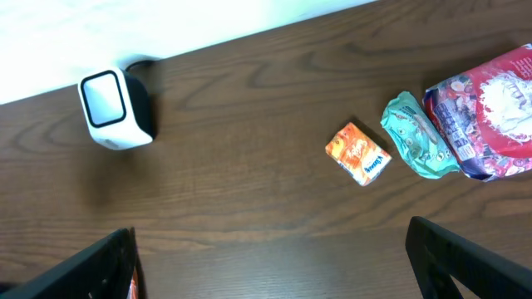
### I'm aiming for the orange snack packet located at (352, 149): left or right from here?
right

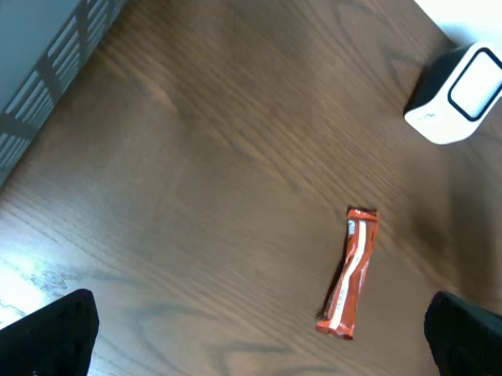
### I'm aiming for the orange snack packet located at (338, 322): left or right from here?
right

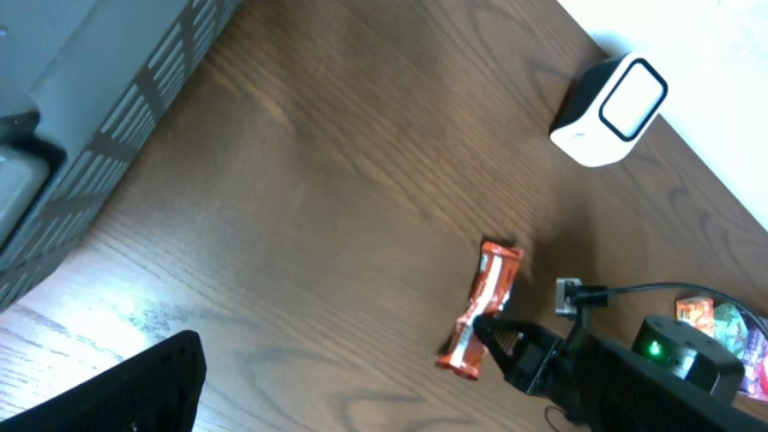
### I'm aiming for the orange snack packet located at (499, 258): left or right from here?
right

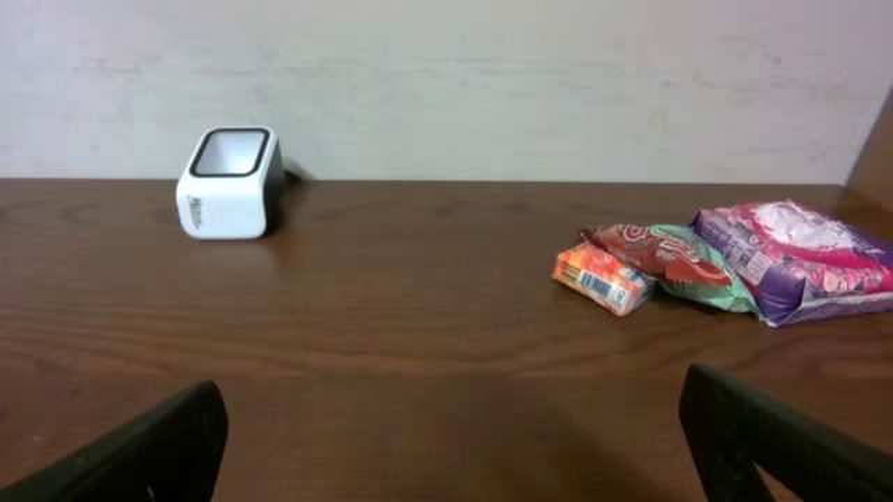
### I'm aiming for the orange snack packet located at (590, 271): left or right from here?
right

